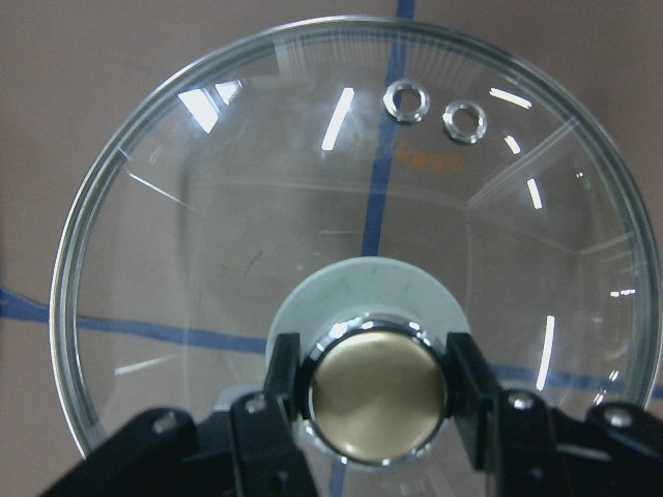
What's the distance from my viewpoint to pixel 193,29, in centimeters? Maybe 26.8 cm.
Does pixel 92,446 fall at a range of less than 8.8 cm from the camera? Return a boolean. False
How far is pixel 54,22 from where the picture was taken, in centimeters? 26.6 cm or so.
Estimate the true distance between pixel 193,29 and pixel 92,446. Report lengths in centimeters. Approximately 21.5 cm.
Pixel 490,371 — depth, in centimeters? Estimated at 12.8 cm.
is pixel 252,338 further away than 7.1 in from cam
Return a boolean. True
